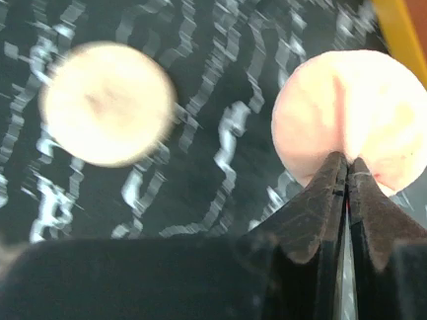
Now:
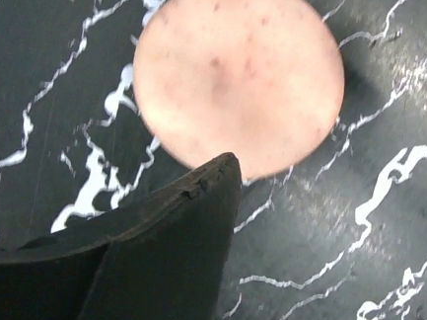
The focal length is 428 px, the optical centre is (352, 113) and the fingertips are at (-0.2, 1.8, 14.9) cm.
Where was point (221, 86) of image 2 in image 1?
[99, 110]
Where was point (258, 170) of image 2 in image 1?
[140, 150]
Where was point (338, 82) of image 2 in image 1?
[167, 85]
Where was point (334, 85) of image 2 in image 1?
[163, 85]
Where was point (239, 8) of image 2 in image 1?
[91, 63]
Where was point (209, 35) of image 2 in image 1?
[81, 84]
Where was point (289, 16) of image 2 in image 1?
[120, 57]
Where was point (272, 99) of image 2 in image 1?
[132, 107]
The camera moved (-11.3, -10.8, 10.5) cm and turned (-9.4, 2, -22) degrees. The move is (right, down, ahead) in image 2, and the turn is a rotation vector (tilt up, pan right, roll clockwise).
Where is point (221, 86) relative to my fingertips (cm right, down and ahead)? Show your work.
Match in image 1: (99, 110)
Lens distortion: small
Without the rotation = (99, 110) rotated by (9.4, -2, 22) degrees = (104, -64)
Disparity in y = -64 - 86 = -150 px
Pixels from centre = -64 - 113 = -177 px
Depth = (focal length * move down - pixels from centre * move ahead) / disparity = (428 * (-10.8) - (-177) * 10.5) / (-150) = (-4622.4 - (-1858.5)) / (-150) = -2763.9 / (-150) = 18.4 cm
Right of the camera = (x - centre x) * depth / focal length = (221 - 352) * 18.4 / 428 = -5.6 cm
Down from the camera = (y - centre y) * depth / focal length = (86 - 113) * 18.4 / 428 = -1.2 cm
From the fingertips = (right, down, depth) - fingertips = (-5.6, -1.2, 18.4) - (-0.2, 1.8, 14.9) = (-5.4, -3.0, 3.5) cm
Between the fingers? no
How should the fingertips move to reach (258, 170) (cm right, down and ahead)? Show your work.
Match in image 1: (140, 150)
Lens distortion: small
Without the rotation = (140, 150) rotated by (9.4, -2, 22) degrees = (133, -7)
Disparity in y = -7 - 170 = -177 px
Pixels from centre = -7 - 113 = -120 px
Depth = (focal length * move down - pixels from centre * move ahead) / disparity = (428 * (-10.8) - (-120) * 10.5) / (-177) = (-4622.4 - (-1260)) / (-177) = -3362.4 / (-177) = 19.0 cm
Right of the camera = (x - centre x) * depth / focal length = (258 - 352) * 19.0 / 428 = -4.2 cm
Down from the camera = (y - centre y) * depth / focal length = (170 - 113) * 19.0 / 428 = 2.5 cm
From the fingertips = (right, down, depth) - fingertips = (-4.2, 2.5, 19.0) - (-0.2, 1.8, 14.9) = (-4.0, 0.7, 4.1) cm
Between the fingers? no
